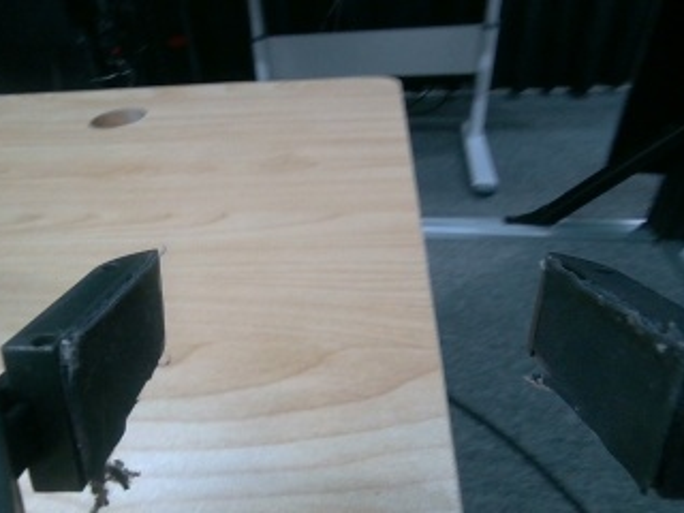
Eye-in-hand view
which one closer to camera, the spot at pixel column 285, row 92 or the spot at pixel column 328, row 214? Answer: spot at pixel column 328, row 214
Compare the spot at pixel column 266, row 101 with the spot at pixel column 424, row 439: which one is closer to the camera? Answer: spot at pixel column 424, row 439
what is distance of the spot at pixel column 533, row 219 to the camera
(Unit: metres) Leave out the unit. Answer: 1.237
Guess how far the spot at pixel column 291, row 54 is from the lens. (Unit: metres) Leave out the unit. Answer: 1.325
